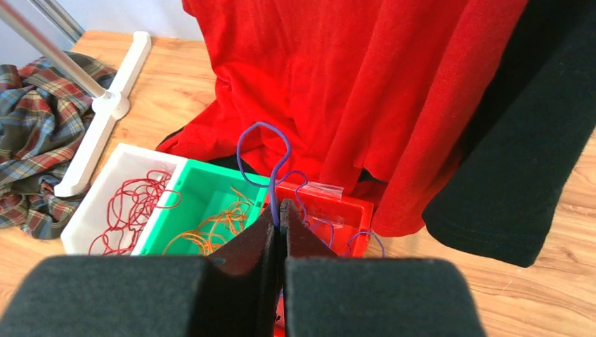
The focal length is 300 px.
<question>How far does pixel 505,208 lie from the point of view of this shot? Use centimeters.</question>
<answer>15.5cm.</answer>
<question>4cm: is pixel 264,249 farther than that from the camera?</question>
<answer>Yes.</answer>
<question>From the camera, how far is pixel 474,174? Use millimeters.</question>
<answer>163mm.</answer>
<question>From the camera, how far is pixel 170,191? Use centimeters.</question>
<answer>37.3cm.</answer>
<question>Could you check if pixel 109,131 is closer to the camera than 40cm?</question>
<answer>No.</answer>
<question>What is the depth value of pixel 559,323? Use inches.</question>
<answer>12.2in.</answer>
